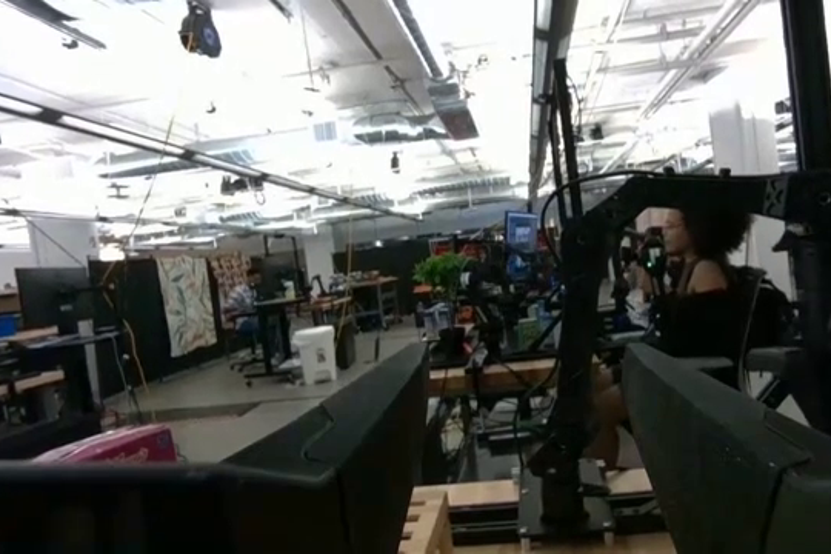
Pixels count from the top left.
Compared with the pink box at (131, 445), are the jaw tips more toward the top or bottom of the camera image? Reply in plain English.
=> The jaw tips are nearer the top of the camera image than the pink box at (131, 445).
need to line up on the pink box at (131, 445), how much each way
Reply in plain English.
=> Move the gripper 24.9 centimetres to the left and 16.1 centimetres down.
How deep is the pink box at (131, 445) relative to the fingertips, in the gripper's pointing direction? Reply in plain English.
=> 17.5 centimetres in the pointing direction.
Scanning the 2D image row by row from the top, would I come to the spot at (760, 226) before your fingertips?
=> Yes.
